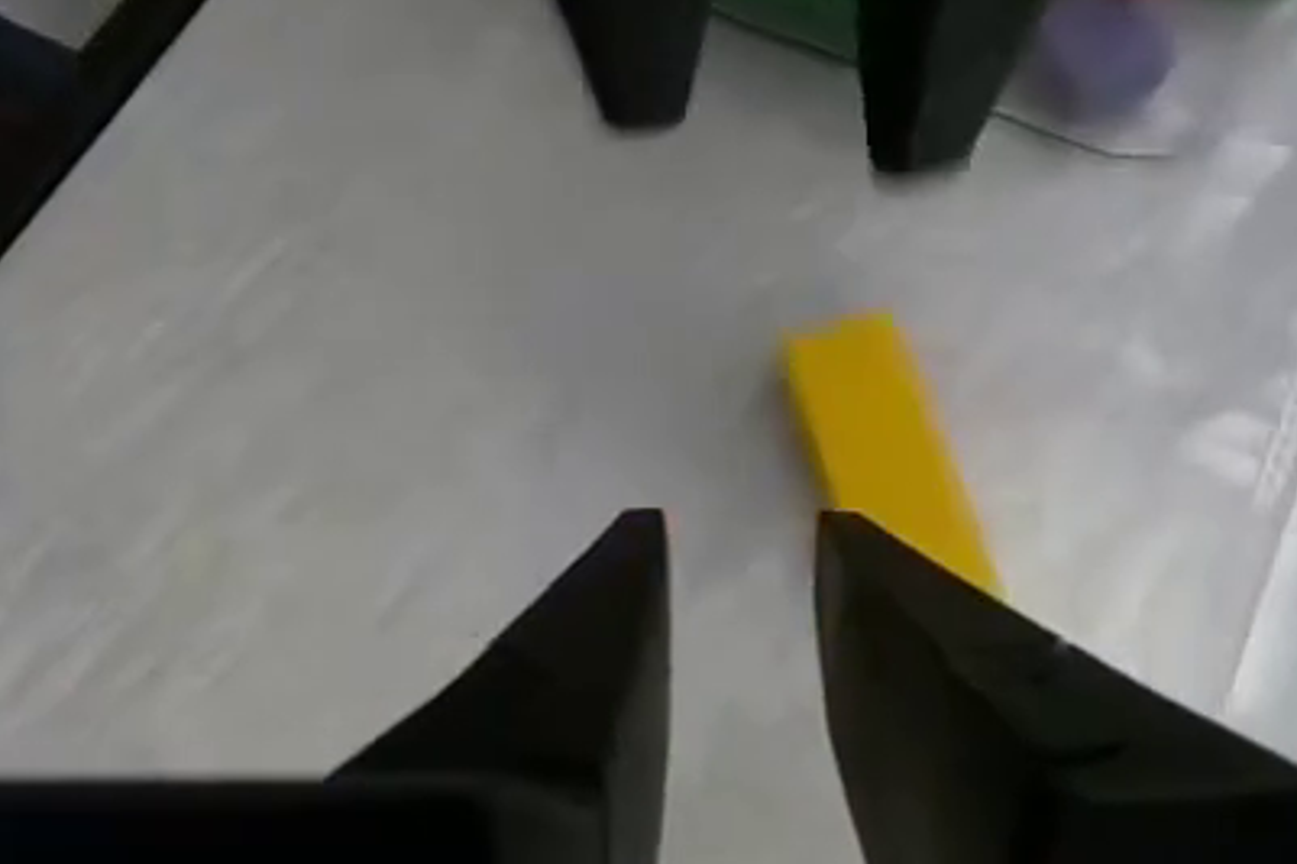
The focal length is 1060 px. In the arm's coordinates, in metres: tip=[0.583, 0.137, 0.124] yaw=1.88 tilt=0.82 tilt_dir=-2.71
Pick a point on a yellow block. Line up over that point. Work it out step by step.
Yellow block: at (861, 396)
Where the gripper would land: (756, 727)
Error right in the image: about 0.025 m
Error up in the image: about 0.064 m
Image right, in the arm's axes = (cos(yaw), sin(yaw)) = (cos(1.88), sin(1.88)) = (-0.304, 0.953)
Image up, in the arm's axes = (-sin(yaw), cos(yaw)) = (-0.953, -0.304)
Move = error right * image right + error up * image up = 0.025 * (-0.304, 0.953) + 0.064 * (-0.953, -0.304) = (-0.069, 0.004) m
Target = tip + move = (0.583, 0.137) + (-0.069, 0.004) = (0.514, 0.141) m
Length of the move = sqrt((-0.069)^2 + 0.004^2) = 0.069 m
Lined up before the move (within 0.02 m)? 0.069 >= 0.02, so no
